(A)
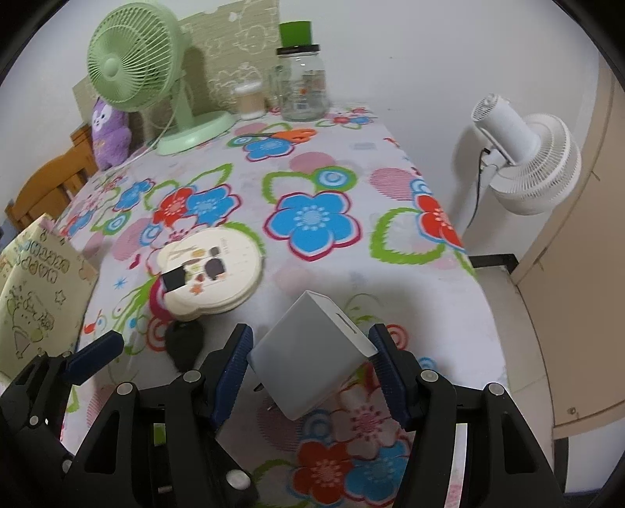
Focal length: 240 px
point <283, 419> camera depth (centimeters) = 11.2
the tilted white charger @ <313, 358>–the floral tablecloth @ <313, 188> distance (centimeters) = 17.9
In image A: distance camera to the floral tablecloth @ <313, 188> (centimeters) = 22.9
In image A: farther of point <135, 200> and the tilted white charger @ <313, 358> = point <135, 200>
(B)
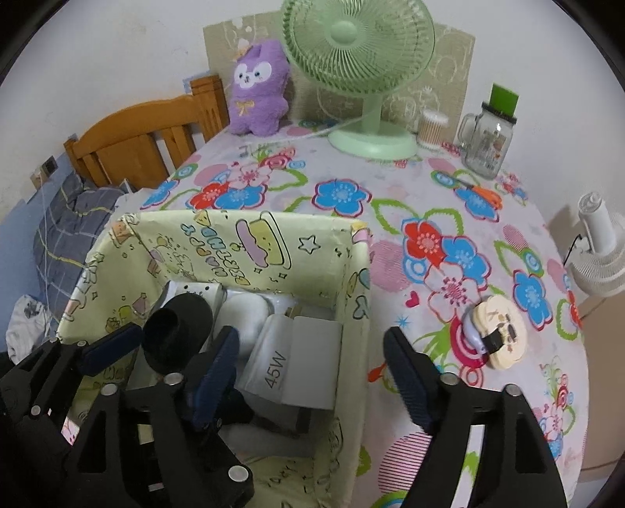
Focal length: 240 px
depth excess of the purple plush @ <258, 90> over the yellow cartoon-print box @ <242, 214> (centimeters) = 22.4
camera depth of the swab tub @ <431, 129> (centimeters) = 37.0
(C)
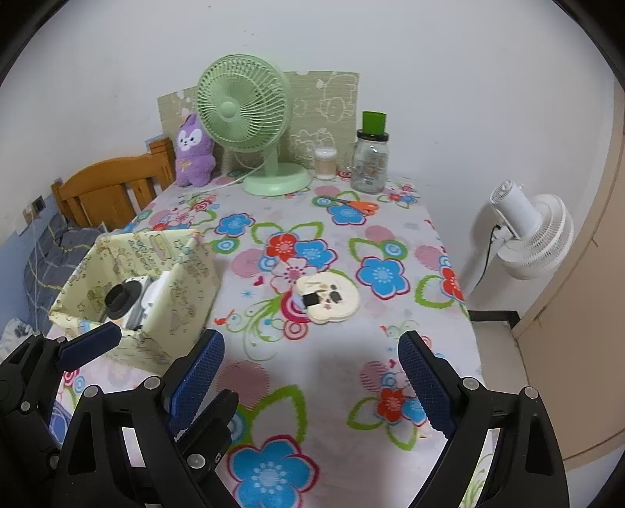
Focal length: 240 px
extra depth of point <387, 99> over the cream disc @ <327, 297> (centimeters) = 19.0
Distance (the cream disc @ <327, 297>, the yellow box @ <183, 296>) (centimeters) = 16.7
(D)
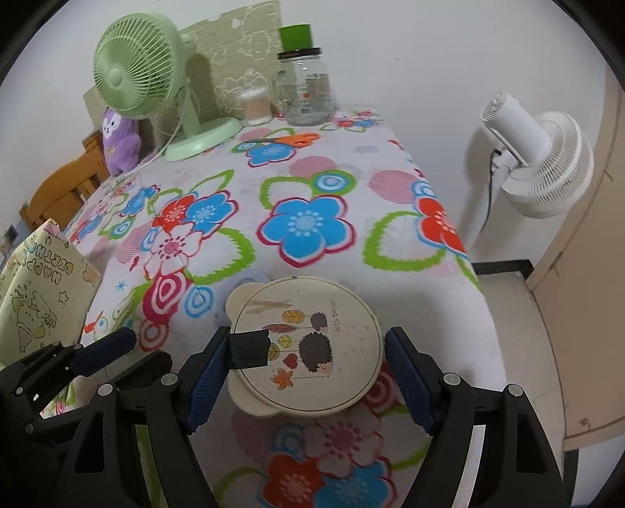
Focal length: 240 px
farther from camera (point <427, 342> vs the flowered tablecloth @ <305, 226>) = flowered tablecloth @ <305, 226>
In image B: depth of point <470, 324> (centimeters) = 18.0
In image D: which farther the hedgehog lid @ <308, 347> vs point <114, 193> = point <114, 193>
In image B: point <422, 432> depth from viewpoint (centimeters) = 14.0
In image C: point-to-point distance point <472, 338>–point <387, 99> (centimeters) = 56.6
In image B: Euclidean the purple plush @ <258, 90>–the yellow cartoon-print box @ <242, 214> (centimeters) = 38.8
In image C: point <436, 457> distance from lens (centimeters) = 15.9
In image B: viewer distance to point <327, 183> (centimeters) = 32.2
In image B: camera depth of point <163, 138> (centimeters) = 55.4
